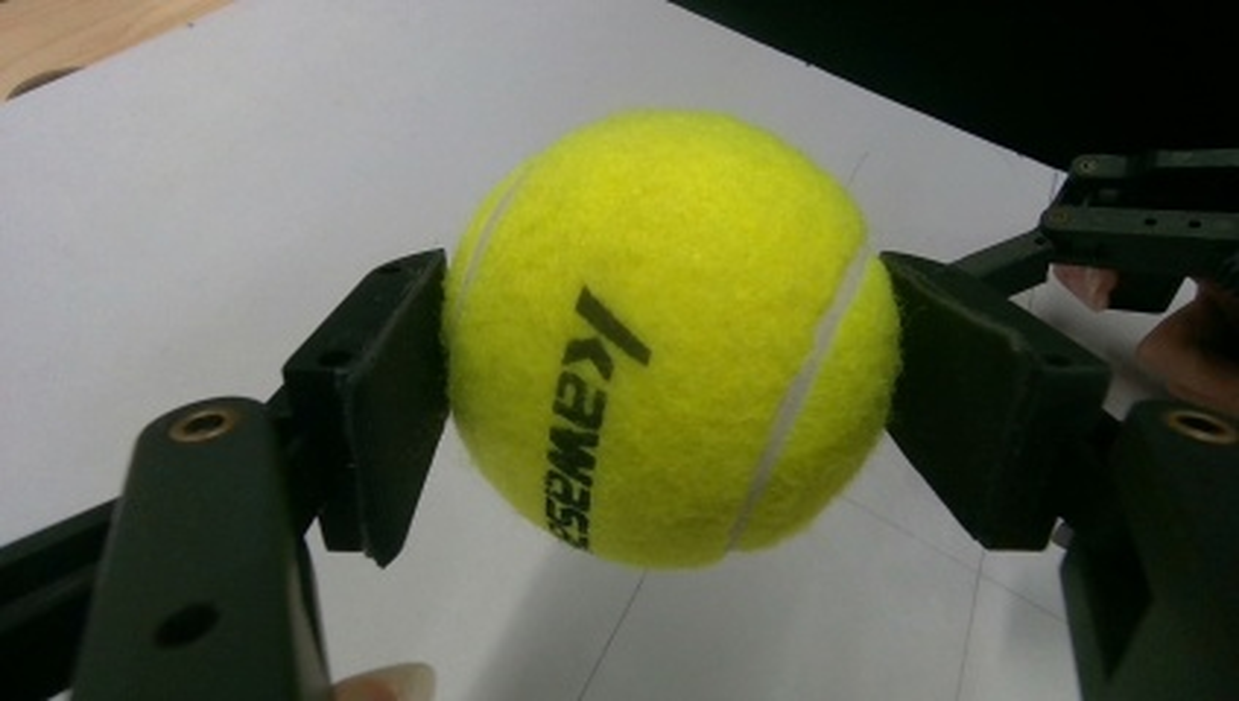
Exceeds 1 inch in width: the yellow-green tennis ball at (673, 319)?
yes
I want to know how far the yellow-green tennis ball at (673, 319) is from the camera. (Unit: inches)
3.0 inches
